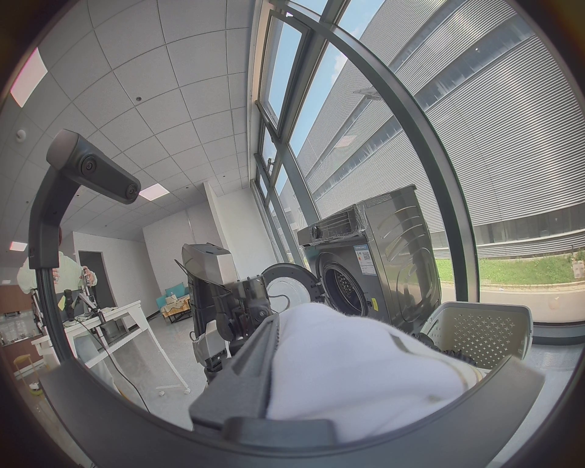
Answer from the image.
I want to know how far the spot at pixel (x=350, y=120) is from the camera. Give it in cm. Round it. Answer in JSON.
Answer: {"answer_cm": 92}
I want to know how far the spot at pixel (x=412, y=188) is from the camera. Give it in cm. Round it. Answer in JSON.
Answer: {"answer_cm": 58}
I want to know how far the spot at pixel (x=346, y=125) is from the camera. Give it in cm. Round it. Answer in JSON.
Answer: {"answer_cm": 97}
